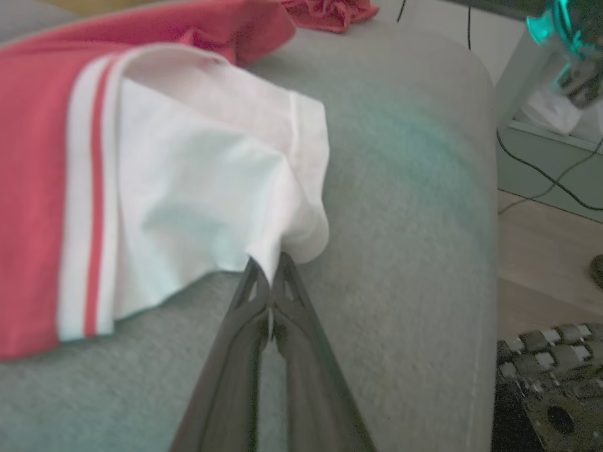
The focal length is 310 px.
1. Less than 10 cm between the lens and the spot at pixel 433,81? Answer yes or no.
No
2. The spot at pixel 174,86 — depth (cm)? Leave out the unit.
11.5
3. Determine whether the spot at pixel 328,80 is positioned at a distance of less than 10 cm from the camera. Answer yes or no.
No
